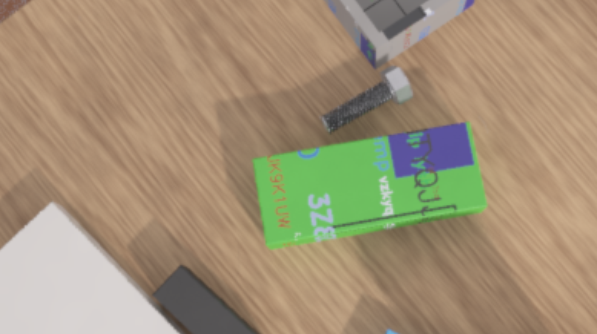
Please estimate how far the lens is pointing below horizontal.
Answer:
76°.
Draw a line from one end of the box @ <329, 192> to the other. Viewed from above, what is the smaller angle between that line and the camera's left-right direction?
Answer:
9°.
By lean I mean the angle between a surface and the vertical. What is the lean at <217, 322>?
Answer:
90°.
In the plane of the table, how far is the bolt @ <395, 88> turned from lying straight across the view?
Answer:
30°.
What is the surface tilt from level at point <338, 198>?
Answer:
0°.
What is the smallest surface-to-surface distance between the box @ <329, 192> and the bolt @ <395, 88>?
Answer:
0.9 cm.
